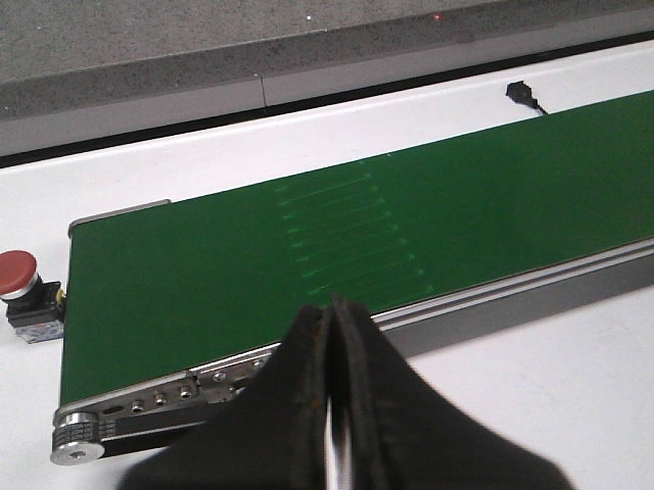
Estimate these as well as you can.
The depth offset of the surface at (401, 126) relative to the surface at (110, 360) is twenty-six centimetres.
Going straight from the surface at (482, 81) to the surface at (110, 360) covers fifty-two centimetres.
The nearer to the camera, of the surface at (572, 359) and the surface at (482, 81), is the surface at (572, 359).
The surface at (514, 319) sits thirty-nine centimetres from the camera.
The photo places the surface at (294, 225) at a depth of thirty-nine centimetres.
